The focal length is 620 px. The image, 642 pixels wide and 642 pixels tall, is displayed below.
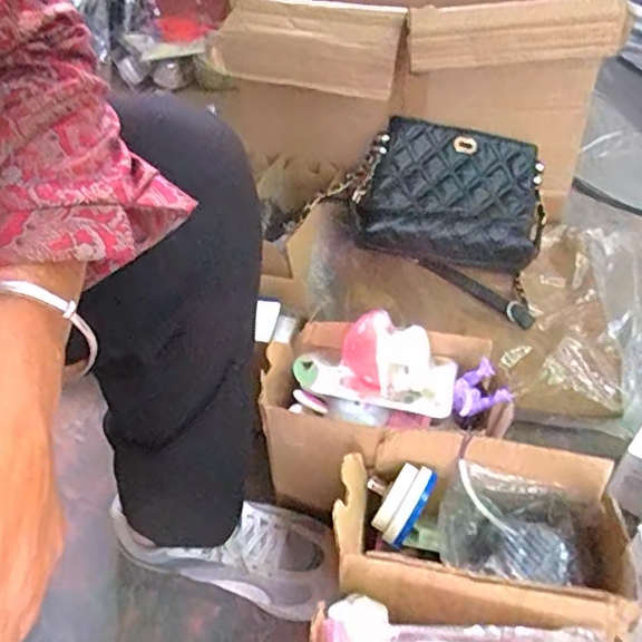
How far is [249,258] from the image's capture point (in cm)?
44.0

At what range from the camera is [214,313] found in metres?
0.453

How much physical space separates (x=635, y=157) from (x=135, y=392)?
101.1cm

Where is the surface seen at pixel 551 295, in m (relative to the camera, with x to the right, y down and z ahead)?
(0.294, -0.032, 0.793)

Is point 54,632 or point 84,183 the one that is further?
point 54,632

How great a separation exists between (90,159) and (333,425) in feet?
1.037

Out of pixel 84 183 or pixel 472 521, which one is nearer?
pixel 84 183

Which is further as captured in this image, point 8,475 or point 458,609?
point 458,609

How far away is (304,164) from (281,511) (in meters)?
0.470

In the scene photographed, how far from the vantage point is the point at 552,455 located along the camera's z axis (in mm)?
501

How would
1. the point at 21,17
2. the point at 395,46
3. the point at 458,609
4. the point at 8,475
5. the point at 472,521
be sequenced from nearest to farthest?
the point at 8,475, the point at 21,17, the point at 458,609, the point at 472,521, the point at 395,46

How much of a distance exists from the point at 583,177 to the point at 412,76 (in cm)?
56.1

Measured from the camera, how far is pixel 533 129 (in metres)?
0.823

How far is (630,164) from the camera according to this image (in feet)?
3.621

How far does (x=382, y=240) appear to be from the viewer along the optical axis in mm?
726

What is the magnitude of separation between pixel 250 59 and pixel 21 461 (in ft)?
2.032

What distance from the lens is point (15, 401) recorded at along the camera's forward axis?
0.236 metres

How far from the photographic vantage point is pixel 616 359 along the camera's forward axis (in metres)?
0.733

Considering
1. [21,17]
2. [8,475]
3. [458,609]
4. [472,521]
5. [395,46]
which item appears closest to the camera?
[8,475]

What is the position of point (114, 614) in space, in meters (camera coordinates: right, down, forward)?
(-0.197, 0.280, 0.592)

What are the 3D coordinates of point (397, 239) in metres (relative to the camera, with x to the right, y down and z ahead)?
(0.089, -0.095, 0.720)

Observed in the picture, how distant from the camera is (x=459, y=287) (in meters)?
0.770

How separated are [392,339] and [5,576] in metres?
0.389
